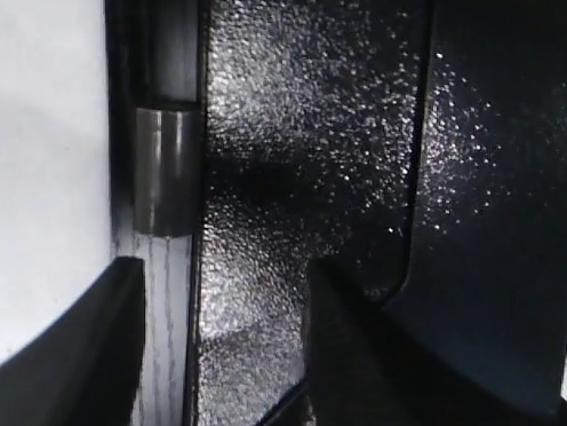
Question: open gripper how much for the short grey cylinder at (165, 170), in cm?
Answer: 1.7

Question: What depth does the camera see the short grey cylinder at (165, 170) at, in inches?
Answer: 5.8

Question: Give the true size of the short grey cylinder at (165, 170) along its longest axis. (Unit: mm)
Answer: 33

